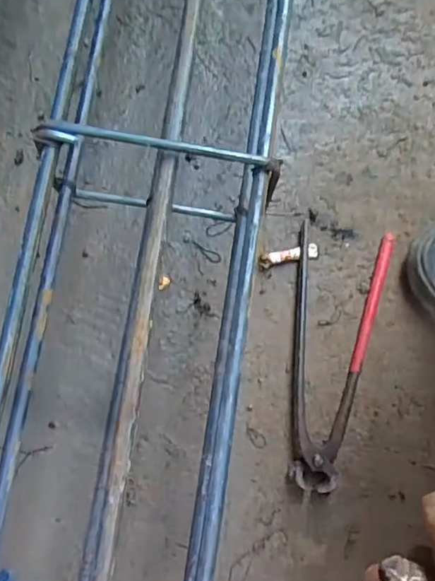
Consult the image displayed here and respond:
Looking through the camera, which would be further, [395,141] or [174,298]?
[395,141]

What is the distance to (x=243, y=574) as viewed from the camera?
1.283ft

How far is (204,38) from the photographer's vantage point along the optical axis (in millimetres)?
511

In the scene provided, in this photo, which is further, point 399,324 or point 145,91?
point 145,91

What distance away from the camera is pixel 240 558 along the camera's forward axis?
393mm

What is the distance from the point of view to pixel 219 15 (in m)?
0.521

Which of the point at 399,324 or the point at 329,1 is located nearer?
the point at 399,324

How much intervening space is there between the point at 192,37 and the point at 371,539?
37.1cm

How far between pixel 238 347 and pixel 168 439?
153 millimetres

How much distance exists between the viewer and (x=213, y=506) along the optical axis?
0.900 feet

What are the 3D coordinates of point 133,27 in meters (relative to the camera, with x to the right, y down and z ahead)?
(-0.078, -0.241, 0.515)

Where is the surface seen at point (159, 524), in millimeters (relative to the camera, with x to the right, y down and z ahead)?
(-44, 177, 398)

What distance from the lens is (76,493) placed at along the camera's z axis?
1.320ft

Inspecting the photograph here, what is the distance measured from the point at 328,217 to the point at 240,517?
0.827 feet

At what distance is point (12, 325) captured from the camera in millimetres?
288

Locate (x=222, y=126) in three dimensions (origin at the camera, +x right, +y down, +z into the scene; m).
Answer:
(0.004, -0.141, 0.483)

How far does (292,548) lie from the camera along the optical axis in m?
0.397

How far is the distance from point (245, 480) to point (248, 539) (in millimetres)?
43

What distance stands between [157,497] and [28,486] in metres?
0.100

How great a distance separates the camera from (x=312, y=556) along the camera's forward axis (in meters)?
0.396

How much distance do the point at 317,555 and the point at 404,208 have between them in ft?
0.944
